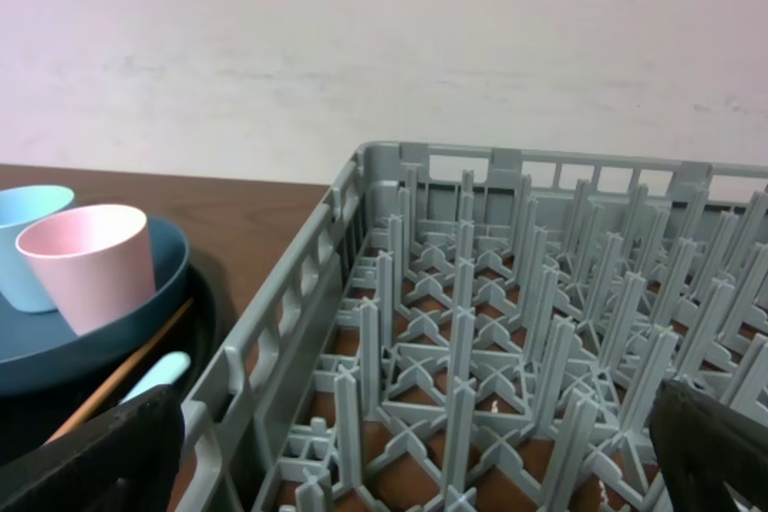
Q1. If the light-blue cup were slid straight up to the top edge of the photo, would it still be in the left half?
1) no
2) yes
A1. 2

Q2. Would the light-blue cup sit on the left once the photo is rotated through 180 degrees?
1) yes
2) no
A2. 2

